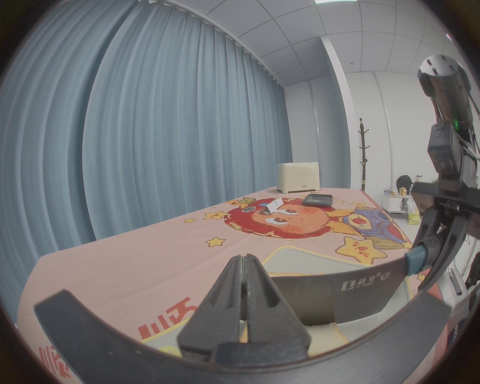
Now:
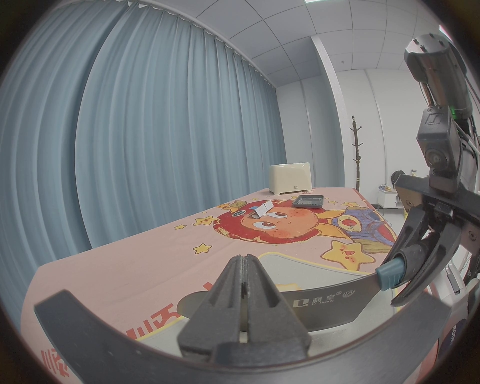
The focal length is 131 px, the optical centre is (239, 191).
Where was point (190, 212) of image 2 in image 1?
[196, 208]
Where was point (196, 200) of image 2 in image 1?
[203, 196]
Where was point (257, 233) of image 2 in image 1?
[270, 228]
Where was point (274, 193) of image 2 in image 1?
[282, 192]
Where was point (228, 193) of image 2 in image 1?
[234, 190]
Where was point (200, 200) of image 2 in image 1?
[207, 196]
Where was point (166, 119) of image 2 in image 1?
[176, 114]
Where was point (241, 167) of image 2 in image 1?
[248, 165]
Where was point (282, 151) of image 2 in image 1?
[288, 150]
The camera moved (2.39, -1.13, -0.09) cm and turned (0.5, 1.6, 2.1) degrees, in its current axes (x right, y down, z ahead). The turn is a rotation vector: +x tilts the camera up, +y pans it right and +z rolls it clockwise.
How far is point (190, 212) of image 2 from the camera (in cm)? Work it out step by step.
Match in image 1: (196, 208)
Lens distortion: small
With the camera's turn undone = (196, 208) rotated by (-0.5, -1.6, -2.1) degrees = (193, 211)
Disparity in x = 193 - 190 = 3 px, too small to triangulate
Depth by eye ~ 101.9 cm
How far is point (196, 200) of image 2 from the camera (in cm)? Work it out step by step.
Match in image 1: (203, 196)
Lens distortion: small
With the camera's turn undone = (203, 196) rotated by (-0.5, -1.6, -2.1) degrees = (199, 199)
Disparity in x = 199 - 196 = 3 px, too small to triangulate
Depth by eye ~ 104.7 cm
